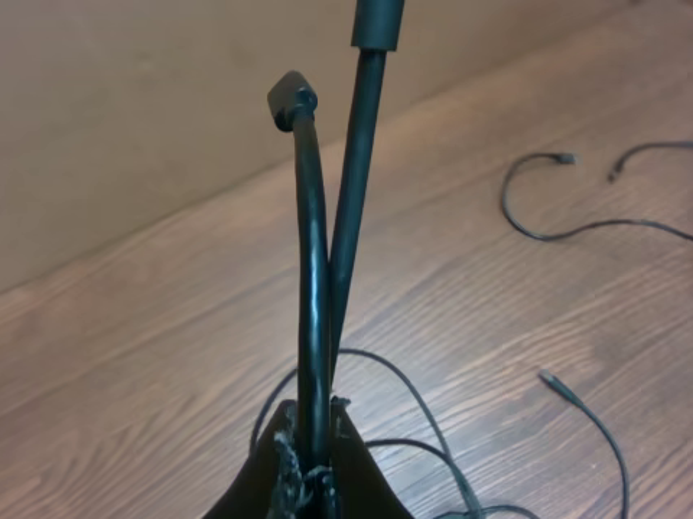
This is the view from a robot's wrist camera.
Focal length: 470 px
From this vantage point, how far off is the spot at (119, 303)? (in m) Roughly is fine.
0.59
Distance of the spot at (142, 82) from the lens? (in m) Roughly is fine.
0.49
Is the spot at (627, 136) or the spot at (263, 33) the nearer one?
spot at (263, 33)
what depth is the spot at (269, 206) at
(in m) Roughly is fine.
0.65
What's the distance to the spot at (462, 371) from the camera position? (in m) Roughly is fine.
0.53
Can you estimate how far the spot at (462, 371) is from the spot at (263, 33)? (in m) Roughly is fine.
0.44
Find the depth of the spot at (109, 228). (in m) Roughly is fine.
0.62
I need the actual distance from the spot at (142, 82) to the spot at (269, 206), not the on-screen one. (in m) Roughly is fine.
0.23
